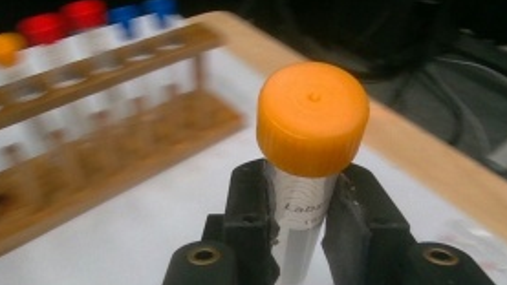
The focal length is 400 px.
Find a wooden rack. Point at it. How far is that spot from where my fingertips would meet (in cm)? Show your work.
Where the fingertips would meet: pixel (290, 196), depth ≈ 11.2 cm
Wooden rack: pixel (15, 203), depth ≈ 29.4 cm
Ahead = object depth - fingertip depth = 29.4 - 11.2 = 18.2 cm
Right of the fingertips ≈ -19.0 cm
Down from the fingertips ≈ 1.6 cm
Total distance = √(ahead² + right² + down²) = √(18.2² + (-19.0)² + 1.6²) = 26.4 cm
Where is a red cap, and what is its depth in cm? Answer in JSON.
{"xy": [43, 28], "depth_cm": 24.9}
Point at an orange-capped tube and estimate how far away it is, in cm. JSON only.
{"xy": [312, 105], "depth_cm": 6.4}
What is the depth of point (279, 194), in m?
0.080
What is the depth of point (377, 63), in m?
1.566
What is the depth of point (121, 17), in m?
0.287
